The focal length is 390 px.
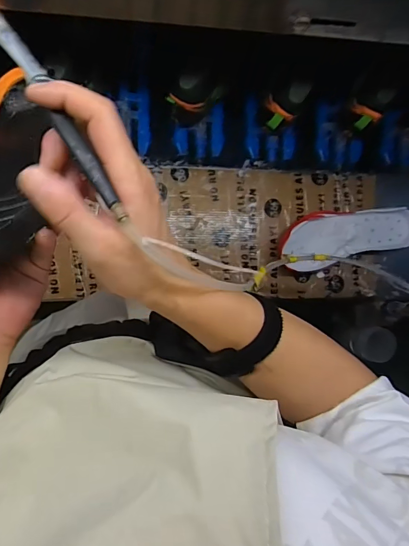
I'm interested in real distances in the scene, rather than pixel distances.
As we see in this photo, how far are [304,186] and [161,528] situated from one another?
0.629 metres

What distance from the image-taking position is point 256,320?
12.10 inches

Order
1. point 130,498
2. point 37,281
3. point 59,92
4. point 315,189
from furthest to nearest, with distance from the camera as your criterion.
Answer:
point 315,189 → point 37,281 → point 59,92 → point 130,498

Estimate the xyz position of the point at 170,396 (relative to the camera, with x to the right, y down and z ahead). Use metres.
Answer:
(-0.023, 0.080, 0.250)

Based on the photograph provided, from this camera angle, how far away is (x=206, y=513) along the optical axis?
0.612ft

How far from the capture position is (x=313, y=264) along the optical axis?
70.5 centimetres

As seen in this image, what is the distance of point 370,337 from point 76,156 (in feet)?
2.349

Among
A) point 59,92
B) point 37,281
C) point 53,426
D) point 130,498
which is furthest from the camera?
point 37,281

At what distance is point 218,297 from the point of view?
28.8 cm

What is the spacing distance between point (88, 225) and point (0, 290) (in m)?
0.129

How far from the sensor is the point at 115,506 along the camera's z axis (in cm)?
19.9

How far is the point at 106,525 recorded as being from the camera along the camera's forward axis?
0.621ft

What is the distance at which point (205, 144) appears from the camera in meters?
0.720

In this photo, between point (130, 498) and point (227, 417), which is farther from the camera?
point (227, 417)

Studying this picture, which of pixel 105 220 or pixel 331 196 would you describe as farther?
pixel 331 196

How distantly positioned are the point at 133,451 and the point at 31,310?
15.7cm

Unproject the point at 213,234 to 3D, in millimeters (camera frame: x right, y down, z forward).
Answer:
(12, -67, 695)

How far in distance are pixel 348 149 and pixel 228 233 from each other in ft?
0.940

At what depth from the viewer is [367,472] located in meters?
0.251

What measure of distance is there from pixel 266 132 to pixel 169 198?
21.9 cm

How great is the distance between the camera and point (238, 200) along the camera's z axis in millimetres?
705

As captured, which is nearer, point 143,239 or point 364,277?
point 143,239

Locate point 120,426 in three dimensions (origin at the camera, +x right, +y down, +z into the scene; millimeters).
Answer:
(-56, 101, 247)
